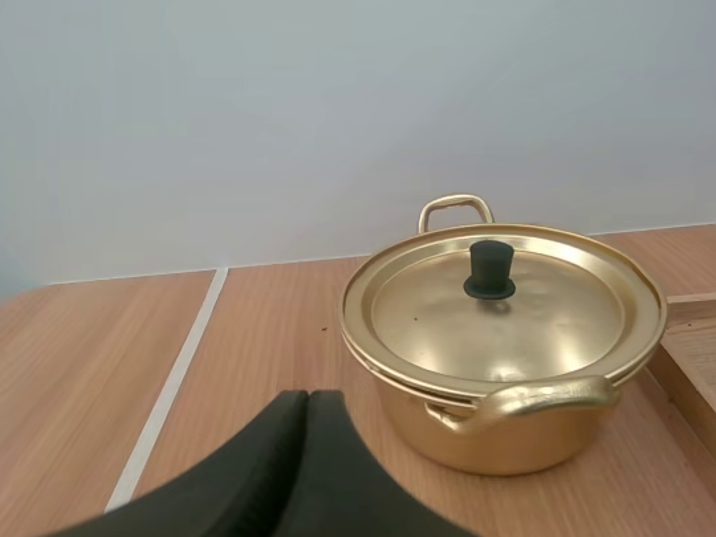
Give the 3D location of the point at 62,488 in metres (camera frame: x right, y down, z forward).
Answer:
(-0.163, 0.122, 0.282)

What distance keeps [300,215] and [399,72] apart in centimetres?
15.2

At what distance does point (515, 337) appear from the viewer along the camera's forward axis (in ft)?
0.794

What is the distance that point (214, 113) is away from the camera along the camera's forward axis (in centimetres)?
43.2

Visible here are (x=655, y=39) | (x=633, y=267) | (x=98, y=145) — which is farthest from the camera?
(x=98, y=145)

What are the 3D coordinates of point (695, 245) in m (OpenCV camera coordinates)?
(0.296, -0.020, 0.445)

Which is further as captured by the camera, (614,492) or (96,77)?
(96,77)

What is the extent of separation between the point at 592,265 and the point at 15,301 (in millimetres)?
501

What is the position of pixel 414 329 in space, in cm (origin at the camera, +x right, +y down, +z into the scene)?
(2.8, 3.1, 25.9)

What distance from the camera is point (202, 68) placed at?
414mm

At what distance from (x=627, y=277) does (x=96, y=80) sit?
1.359 ft

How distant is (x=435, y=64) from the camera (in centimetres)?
41.2

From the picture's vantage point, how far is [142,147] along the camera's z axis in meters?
0.446

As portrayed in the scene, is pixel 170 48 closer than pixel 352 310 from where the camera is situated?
No

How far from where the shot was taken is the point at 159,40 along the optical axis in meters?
0.403

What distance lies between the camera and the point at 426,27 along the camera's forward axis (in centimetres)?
39.9

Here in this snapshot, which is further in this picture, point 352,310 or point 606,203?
point 606,203

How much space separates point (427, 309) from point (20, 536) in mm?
237

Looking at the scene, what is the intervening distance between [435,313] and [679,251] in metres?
0.299

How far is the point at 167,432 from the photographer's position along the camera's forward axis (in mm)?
313

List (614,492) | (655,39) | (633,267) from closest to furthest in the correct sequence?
(614,492), (633,267), (655,39)

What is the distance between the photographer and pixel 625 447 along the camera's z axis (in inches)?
10.52

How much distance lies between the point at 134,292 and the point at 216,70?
213mm
